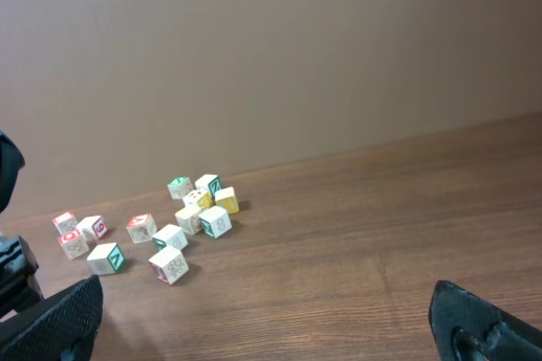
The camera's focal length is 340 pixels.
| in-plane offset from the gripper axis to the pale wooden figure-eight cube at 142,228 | 184 mm to the left, then 210 mm down |
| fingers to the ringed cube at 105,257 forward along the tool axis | 278 mm |
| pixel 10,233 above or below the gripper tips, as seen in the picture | above |
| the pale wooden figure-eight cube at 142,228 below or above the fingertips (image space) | above |
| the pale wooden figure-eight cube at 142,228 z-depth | 496 mm |
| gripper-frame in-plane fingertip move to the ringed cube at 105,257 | 210 mm to the left, then 212 mm down |
